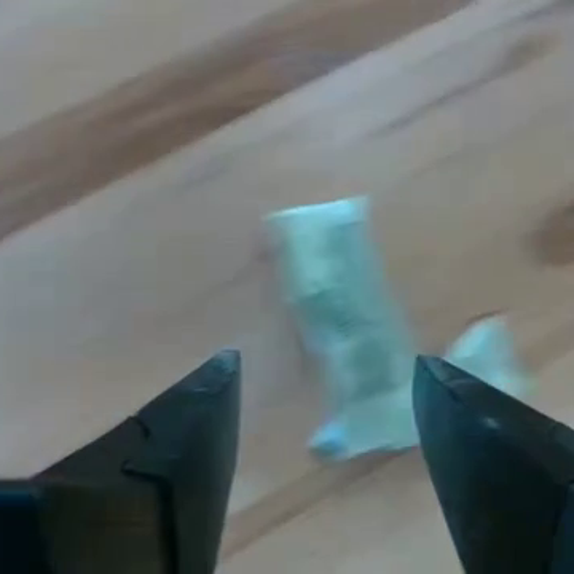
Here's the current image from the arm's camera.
<question>how far in front of the tool tip is the pale green packet at (353, 326), along the approach
Report lengths in cm. Round it. Write numbers in words.</question>
<answer>three centimetres</answer>
